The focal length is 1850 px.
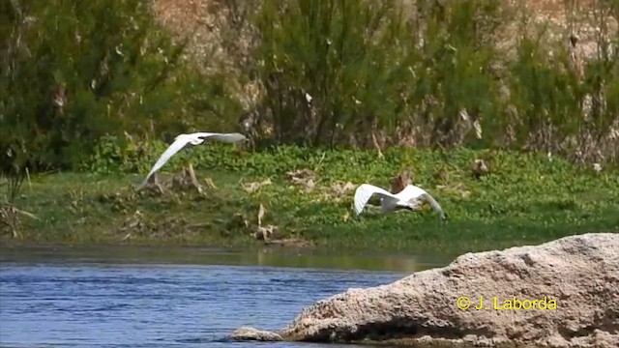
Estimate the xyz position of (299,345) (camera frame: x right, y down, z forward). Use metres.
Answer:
(-0.07, 1.19, 12.79)

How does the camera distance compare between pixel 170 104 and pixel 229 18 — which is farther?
pixel 229 18

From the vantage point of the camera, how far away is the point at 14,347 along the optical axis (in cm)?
1343

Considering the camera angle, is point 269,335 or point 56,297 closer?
point 269,335

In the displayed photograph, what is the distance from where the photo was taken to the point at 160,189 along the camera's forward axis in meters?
22.8

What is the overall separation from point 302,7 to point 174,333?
1374cm

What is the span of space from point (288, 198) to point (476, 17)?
8.61m

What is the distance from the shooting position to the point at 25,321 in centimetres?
1492

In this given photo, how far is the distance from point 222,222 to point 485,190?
3564mm

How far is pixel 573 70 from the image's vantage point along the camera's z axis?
28.0 m

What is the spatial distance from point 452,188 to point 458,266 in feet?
36.6

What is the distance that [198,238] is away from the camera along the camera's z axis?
22219 millimetres

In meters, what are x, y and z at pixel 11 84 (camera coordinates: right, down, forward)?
(-4.16, -1.25, 25.81)

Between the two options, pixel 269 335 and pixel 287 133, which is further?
pixel 287 133

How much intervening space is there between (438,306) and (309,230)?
9.44 m

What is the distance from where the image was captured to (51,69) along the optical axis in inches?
1011

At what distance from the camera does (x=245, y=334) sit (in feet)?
44.1

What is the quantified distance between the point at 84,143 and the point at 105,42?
1.74 metres

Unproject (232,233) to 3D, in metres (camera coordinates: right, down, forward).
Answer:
(-0.93, 0.72, 22.28)

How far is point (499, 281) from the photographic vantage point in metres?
12.6

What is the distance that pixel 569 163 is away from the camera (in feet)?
85.1

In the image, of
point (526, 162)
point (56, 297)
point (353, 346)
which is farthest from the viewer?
point (526, 162)

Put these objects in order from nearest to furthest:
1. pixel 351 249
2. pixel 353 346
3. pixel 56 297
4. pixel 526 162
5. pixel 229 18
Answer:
1. pixel 353 346
2. pixel 56 297
3. pixel 351 249
4. pixel 526 162
5. pixel 229 18
